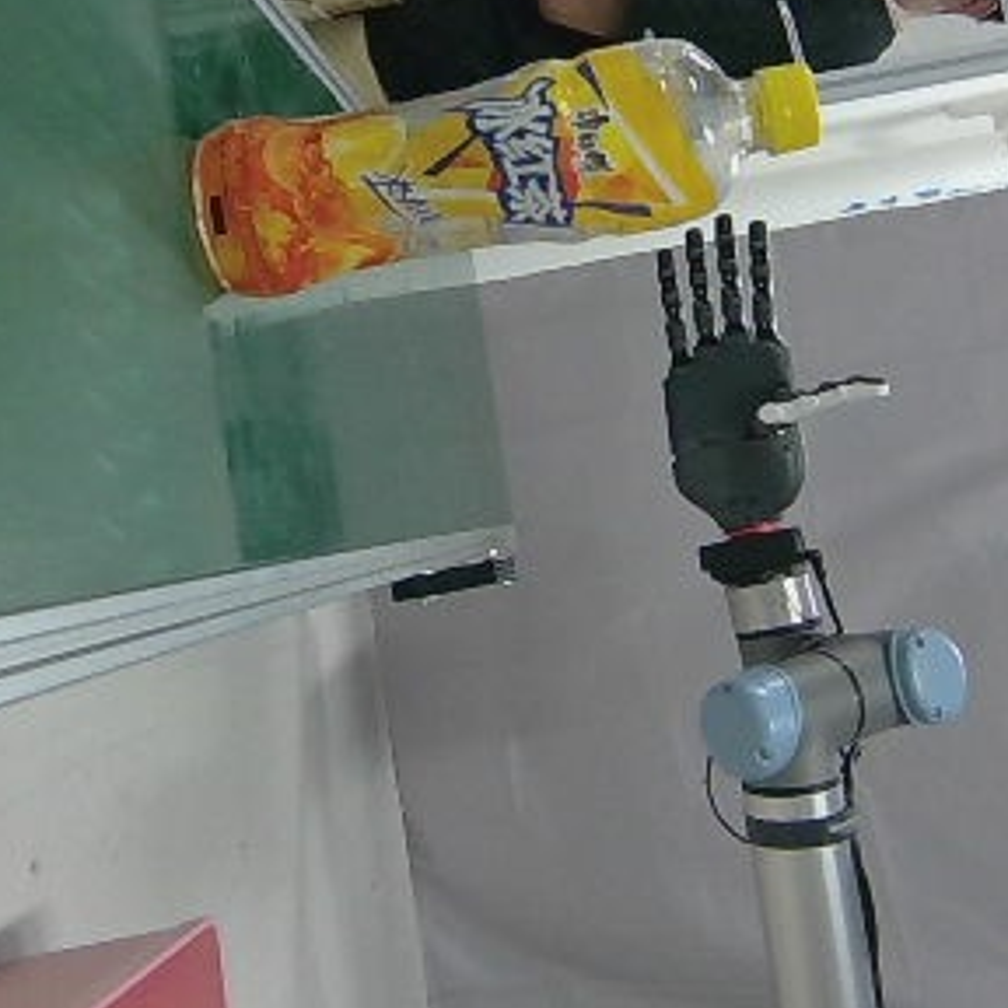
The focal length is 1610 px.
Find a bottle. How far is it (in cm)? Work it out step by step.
Location: (631, 138)
Opposite edges: (494, 83), (520, 235)
Apparent span = √((520 - 494)² + (235 - 83)²) = 154 px
Physical span ≈ 5.5 cm
Depth = focal length × physical span / apparent span = 1610 × 5.5 / 154 = 57.5 cm
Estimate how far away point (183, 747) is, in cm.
104.1
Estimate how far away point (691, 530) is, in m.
1.694
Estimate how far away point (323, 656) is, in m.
1.435
